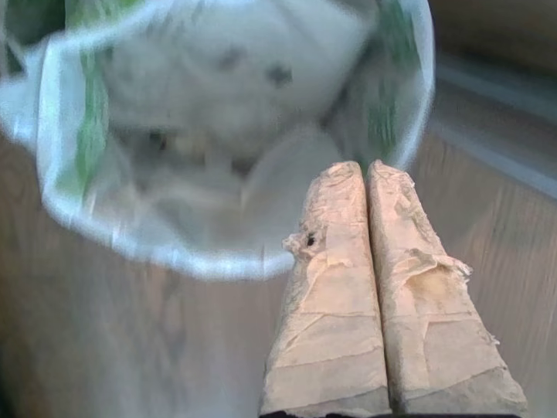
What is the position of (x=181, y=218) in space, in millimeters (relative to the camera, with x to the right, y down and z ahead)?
(-56, 6, 298)

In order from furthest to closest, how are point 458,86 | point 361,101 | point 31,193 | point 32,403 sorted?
1. point 32,403
2. point 31,193
3. point 458,86
4. point 361,101

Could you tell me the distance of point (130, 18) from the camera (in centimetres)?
22.9

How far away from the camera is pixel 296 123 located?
0.386 metres

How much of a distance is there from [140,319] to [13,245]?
0.179m

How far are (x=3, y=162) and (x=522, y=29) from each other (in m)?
0.526

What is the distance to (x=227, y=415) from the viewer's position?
75.8 cm

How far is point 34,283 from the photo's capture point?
63.8 centimetres

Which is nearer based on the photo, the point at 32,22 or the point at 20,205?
the point at 32,22

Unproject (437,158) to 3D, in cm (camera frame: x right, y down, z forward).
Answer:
(18.7, -5.9, 57.4)

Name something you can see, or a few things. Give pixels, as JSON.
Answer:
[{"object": "trash bag", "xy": [210, 90]}]

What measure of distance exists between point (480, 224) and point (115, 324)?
49.4 centimetres

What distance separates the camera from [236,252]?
0.289m

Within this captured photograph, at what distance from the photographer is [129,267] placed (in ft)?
2.104

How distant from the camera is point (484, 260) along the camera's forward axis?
63.8 centimetres

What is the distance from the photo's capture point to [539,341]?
2.302 ft

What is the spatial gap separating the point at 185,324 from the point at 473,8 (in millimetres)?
519

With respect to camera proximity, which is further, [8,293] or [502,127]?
[8,293]
